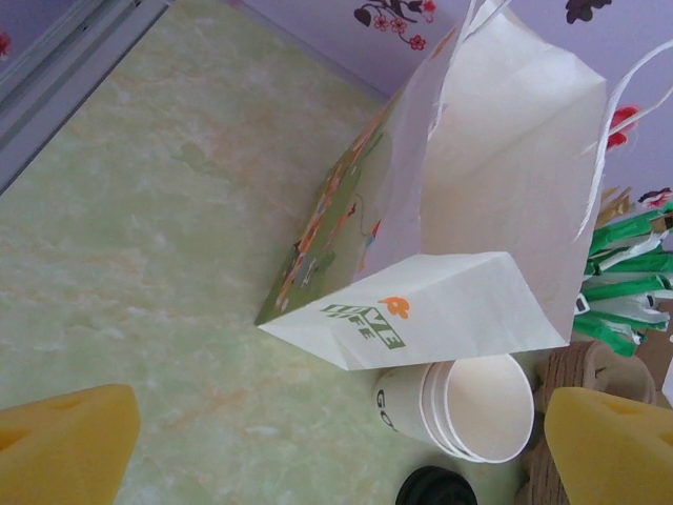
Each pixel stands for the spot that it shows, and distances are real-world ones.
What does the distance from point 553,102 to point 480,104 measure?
0.05 m

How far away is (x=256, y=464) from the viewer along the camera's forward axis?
0.37 m

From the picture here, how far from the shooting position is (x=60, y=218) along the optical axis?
369 millimetres

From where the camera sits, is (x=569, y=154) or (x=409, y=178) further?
(x=569, y=154)

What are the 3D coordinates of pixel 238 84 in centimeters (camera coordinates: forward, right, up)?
(48.4, -11.6, 19.7)

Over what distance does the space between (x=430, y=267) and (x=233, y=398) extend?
0.844 ft

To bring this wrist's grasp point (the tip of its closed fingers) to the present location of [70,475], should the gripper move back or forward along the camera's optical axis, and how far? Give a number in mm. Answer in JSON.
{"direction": "back", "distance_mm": 22}

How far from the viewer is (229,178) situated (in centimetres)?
44.4

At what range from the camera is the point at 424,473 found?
41.2cm

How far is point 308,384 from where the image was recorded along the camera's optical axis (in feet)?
1.35

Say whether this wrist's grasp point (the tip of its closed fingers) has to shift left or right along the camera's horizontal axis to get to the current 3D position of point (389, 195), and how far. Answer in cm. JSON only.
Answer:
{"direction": "right", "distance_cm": 2.9}

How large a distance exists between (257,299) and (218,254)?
0.196 ft

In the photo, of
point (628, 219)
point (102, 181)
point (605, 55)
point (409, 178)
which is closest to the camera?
point (409, 178)

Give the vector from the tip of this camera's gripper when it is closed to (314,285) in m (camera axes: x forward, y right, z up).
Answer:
(0.194, -0.016, 0.006)

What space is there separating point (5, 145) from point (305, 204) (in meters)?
0.29

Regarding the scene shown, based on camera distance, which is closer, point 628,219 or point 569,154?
point 569,154

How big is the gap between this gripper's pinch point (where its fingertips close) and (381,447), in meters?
0.37

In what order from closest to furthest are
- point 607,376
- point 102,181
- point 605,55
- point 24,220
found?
point 24,220 → point 102,181 → point 605,55 → point 607,376

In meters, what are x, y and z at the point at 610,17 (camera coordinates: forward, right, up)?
(0.420, 0.281, 0.241)

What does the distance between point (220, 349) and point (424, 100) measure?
0.28 meters

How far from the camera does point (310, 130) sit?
0.50 meters

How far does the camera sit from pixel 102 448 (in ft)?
0.27

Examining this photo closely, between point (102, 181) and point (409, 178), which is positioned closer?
point (409, 178)

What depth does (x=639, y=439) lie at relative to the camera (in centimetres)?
6.7

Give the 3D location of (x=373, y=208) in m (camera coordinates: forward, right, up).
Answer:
(0.248, 0.022, 0.026)

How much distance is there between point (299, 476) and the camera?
0.38 metres

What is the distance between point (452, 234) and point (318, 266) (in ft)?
0.48
